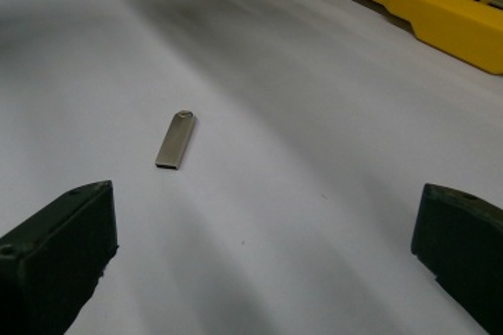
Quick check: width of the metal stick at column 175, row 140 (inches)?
0.6
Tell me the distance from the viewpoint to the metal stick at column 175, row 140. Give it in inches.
6.6
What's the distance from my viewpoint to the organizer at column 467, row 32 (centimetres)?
16.8
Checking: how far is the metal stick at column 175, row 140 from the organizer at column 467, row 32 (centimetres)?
17.3
